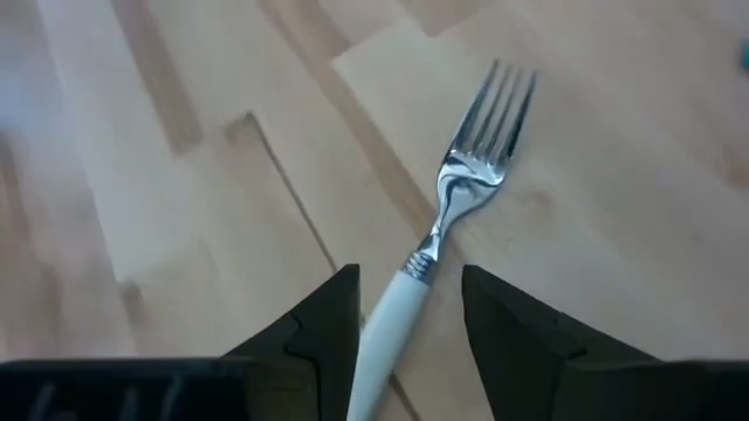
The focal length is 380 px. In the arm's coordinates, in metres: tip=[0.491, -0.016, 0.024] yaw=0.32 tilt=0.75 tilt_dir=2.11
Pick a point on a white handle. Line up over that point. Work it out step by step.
White handle: at (389, 326)
Where the gripper would land: (421, 294)
Error right in the image ~ -0.012 m
Error up in the image ~ -0.011 m
Image right, in the arm's axes = (cos(yaw), sin(yaw)) = (cos(0.32), sin(0.32)) = (0.949, 0.315)
Image up, in the arm's axes = (-sin(yaw), cos(yaw)) = (-0.315, 0.949)
Move = error right * image right + error up * image up = -0.012 * (0.949, 0.315) + (-0.011) * (-0.315, 0.949) = (-0.008, -0.014) m
Target = tip + move = (0.491, -0.016) + (-0.008, -0.014) = (0.483, -0.030) m
Distance to move = sqrt((-0.008)**2 + (-0.014)**2) = 0.016 m
Already lined up (within 0.02 m)? 0.016 < 0.02, so yes
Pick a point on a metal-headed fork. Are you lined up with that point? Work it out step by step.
Metal-headed fork: at (472, 173)
Where the gripper would land: (421, 294)
Error right in the image ~ 0.021 m
Error up in the image ~ 0.046 m
Image right, in the arm's axes = (cos(yaw), sin(yaw)) = (cos(0.32), sin(0.32)) = (0.949, 0.315)
Image up, in the arm's axes = (-sin(yaw), cos(yaw)) = (-0.315, 0.949)
Move = error right * image right + error up * image up = 0.021 * (0.949, 0.315) + 0.046 * (-0.315, 0.949) = (0.005, 0.050) m
Target = tip + move = (0.491, -0.016) + (0.005, 0.050) = (0.496, 0.034) m
Distance to move = sqrt(0.005**2 + 0.050**2) = 0.050 m
Lined up (within 0.02 m)? 0.050 >= 0.02, so no
